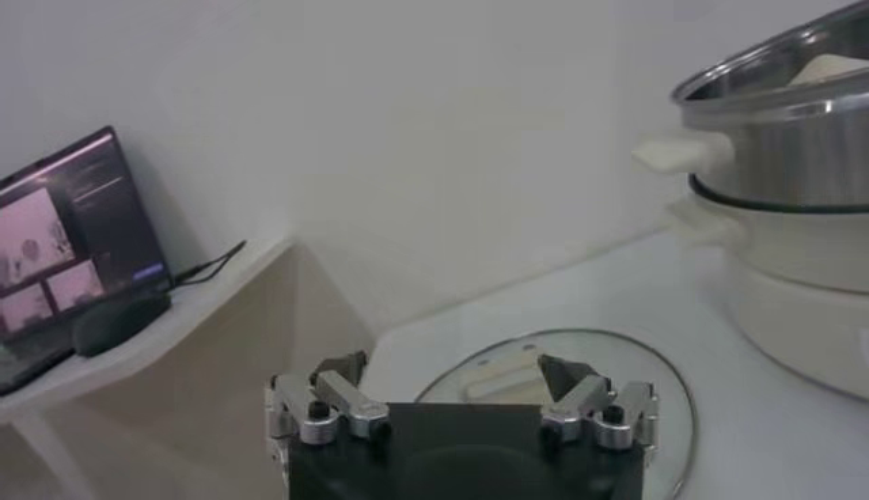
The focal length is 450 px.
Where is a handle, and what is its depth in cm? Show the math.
Pixel: (693, 151)
Opposite edges: (633, 153), (733, 149)
Size in the image = sqrt((733 - 633)^2 + (153 - 149)^2) = 100 px
Real size: about 6.9 cm
Depth = focal length * real size / size in the image = 450 * 6.9 / 100 = 31.1 cm
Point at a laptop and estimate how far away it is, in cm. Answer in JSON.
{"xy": [83, 257], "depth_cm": 67.8}
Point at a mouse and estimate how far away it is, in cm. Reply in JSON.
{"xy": [118, 318], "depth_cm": 45.6}
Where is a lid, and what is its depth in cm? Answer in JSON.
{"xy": [496, 377], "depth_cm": 37.6}
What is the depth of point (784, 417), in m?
0.31
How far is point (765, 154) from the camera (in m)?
0.26
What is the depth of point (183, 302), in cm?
51.8
